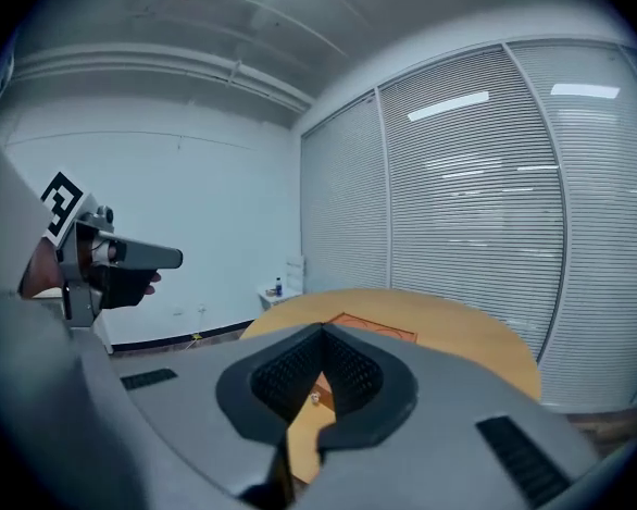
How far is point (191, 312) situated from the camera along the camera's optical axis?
1516 millimetres

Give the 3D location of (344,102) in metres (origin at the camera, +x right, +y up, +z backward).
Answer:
(0.239, 1.533, -1.260)

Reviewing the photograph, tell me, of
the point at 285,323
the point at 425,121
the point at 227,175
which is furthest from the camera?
the point at 227,175

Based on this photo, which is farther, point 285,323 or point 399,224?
point 399,224

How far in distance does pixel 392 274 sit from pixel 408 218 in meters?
0.424

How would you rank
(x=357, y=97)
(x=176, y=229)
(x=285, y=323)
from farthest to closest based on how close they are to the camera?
1. (x=176, y=229)
2. (x=357, y=97)
3. (x=285, y=323)

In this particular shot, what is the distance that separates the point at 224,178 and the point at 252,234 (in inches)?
28.40

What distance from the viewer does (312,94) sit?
1630 millimetres

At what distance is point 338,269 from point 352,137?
126.5cm

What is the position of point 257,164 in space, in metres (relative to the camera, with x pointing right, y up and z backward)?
(-0.780, 1.115, -1.824)

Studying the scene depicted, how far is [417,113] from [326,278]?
65.89 inches

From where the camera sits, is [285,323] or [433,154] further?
[433,154]

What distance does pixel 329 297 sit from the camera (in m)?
0.913

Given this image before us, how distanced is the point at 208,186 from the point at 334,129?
1481 mm

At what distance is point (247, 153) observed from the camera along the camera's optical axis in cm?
172.4

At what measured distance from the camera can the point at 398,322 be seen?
1.946 ft

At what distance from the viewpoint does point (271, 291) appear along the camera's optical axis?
188.6 centimetres

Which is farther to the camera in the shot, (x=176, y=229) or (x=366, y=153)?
(x=176, y=229)

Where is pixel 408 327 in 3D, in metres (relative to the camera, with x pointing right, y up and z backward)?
(0.335, -0.281, -0.547)

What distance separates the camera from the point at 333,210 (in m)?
1.564

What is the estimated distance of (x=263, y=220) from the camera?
1.978 m

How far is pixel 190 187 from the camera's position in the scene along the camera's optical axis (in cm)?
140.0

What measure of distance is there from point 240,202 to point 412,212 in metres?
1.763
